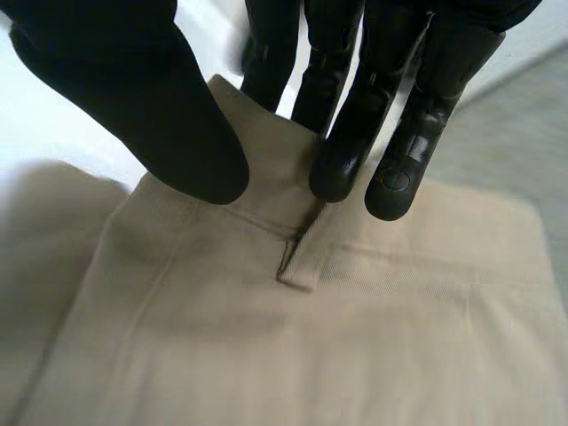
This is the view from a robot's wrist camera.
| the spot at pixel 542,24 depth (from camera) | 696 mm |
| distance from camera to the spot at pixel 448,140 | 789 mm |
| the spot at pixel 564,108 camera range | 661 mm |
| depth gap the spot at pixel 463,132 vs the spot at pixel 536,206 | 159 mm |
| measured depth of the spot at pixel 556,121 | 660 mm |
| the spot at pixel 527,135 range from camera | 683 mm |
